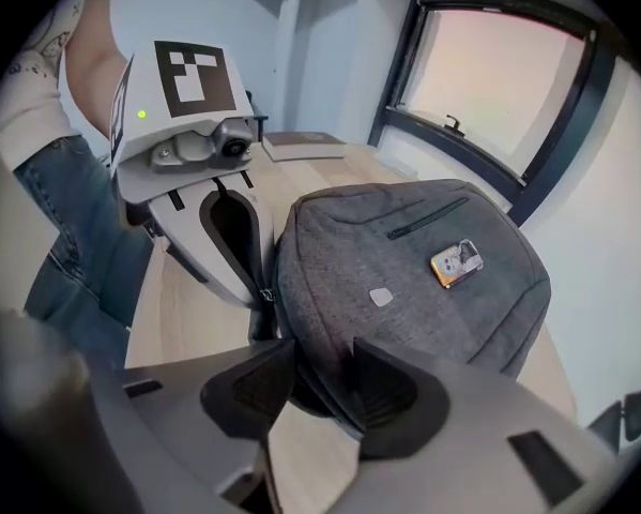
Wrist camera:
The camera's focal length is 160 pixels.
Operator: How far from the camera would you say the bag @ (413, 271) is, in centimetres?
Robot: I'd estimate 17.0 cm.
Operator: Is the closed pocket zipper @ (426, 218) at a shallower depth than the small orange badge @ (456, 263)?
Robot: no
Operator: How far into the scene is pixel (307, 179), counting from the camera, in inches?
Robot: Its depth is about 12.9 in.
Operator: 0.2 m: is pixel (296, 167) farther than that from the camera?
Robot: yes
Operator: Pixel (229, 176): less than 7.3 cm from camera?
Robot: no
